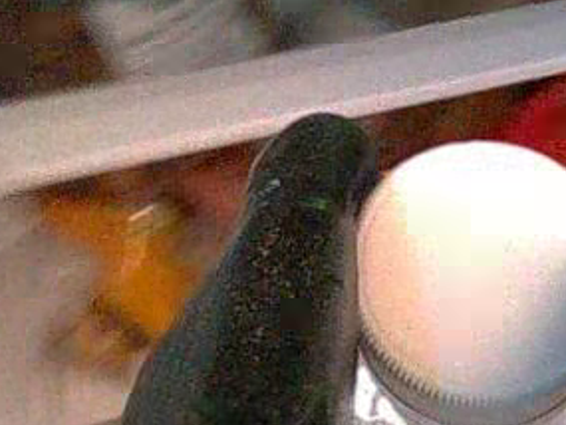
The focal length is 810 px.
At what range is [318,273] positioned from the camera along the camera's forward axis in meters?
0.073

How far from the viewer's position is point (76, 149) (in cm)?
29.8

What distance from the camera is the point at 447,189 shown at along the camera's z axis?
0.272 feet

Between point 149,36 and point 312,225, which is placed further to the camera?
point 149,36

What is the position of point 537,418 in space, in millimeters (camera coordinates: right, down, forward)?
(24, 20, 77)

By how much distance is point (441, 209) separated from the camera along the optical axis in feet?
0.270

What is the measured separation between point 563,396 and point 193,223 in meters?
0.401

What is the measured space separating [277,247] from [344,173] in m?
0.016

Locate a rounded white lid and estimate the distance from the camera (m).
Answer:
(485, 328), 0.077 m

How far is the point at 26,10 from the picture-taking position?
0.371m

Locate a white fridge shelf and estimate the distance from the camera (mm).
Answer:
(467,50), 316 mm

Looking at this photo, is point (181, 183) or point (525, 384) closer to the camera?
point (525, 384)

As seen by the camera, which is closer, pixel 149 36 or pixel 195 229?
pixel 149 36

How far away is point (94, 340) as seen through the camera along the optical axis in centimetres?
48.8

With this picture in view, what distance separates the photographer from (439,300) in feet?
0.258

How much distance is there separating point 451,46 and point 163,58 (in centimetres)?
13.5

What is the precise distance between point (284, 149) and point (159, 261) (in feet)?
1.271

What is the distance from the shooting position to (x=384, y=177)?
0.090 metres

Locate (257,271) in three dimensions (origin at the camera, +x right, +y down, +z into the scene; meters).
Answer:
(-0.002, 0.005, 0.072)
